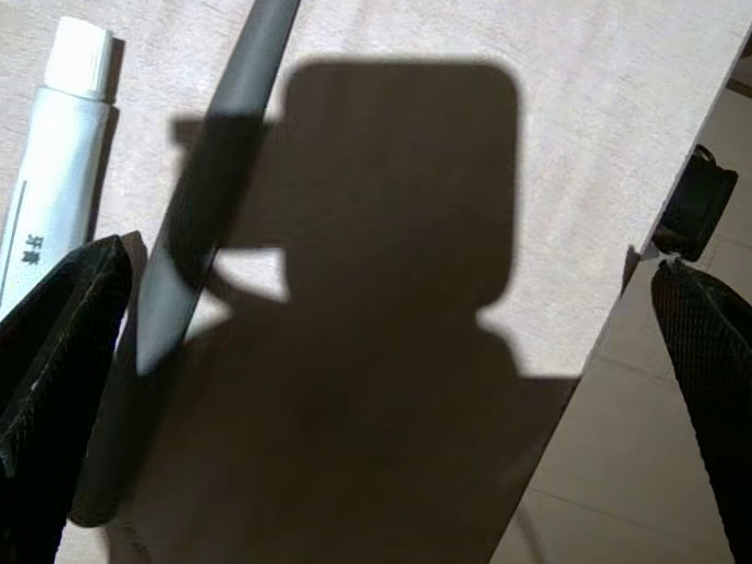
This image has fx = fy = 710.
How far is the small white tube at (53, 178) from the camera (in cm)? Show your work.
Actual span ≈ 1.4 cm
Opposite edges: (19, 170), (101, 189)
Span in the image = √((101 - 19)² + (189 - 170)²) = 84 px
Distance = focal length · actual span / span in the image = 710 · 1.4 / 84 = 11.8 cm
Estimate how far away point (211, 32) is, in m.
0.131
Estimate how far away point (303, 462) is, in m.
0.145
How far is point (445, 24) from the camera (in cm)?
13.3
